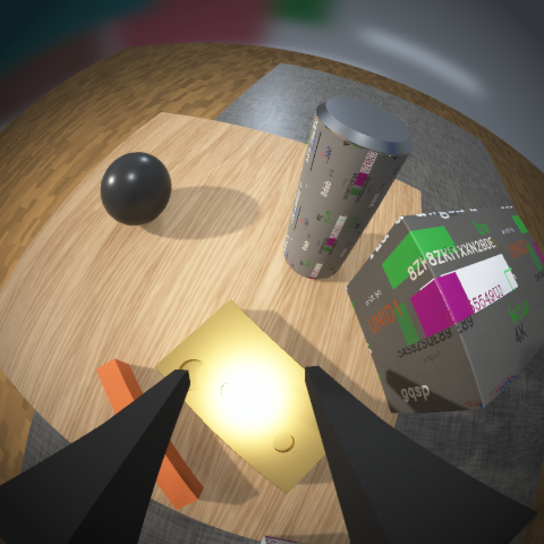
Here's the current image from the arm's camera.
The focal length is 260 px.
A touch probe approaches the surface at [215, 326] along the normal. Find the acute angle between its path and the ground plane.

roughly 90 degrees

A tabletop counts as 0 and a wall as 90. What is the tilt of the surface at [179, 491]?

roughly 0 degrees

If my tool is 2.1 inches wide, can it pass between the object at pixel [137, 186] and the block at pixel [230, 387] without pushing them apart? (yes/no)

yes

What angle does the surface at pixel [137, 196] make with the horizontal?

roughly 63 degrees

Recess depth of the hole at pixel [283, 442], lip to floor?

roughly 0.3 inches

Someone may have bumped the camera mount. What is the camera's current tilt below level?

roughly 62 degrees

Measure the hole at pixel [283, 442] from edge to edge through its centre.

roughly 0.5 inches

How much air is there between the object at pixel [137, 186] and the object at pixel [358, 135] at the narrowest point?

roughly 4.2 inches

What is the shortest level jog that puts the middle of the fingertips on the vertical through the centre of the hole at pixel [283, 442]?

roughly 1.8 inches

